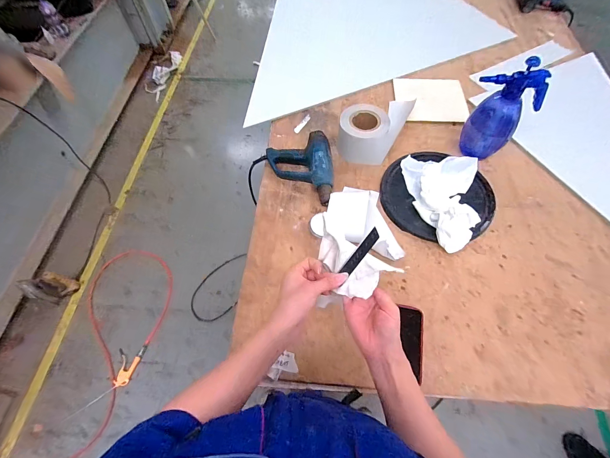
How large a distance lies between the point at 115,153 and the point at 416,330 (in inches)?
85.38

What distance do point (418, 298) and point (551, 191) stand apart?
555 mm

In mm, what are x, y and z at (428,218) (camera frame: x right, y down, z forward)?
(338, -28, 812)

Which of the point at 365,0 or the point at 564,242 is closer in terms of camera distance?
the point at 564,242

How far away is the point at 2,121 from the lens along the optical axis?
1414 millimetres

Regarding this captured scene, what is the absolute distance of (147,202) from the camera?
1772 millimetres

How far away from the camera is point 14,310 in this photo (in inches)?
57.33

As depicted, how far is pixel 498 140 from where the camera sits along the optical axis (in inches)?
33.51

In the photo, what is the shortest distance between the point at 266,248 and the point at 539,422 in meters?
1.37

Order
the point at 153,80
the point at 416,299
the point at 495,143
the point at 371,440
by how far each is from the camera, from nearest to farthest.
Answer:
the point at 371,440 < the point at 416,299 < the point at 495,143 < the point at 153,80

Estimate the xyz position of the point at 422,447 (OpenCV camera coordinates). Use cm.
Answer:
(14.4, 26.8, 36.3)

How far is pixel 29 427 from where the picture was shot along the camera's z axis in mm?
1224

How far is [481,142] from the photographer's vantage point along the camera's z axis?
2.847ft

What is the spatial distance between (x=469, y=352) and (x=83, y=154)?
2312mm

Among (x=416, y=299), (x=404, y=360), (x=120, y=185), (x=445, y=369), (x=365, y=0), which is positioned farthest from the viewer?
(x=120, y=185)

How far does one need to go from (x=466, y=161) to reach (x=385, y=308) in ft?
2.25

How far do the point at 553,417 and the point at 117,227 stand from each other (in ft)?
7.53

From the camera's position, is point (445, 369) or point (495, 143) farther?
point (495, 143)

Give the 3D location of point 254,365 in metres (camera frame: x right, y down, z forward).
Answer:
(-0.064, 0.171, 0.372)

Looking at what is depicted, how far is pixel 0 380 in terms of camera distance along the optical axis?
1.30 m

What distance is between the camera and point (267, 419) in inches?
11.57

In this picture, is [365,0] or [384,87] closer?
[384,87]

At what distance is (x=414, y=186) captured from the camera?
86.4 cm
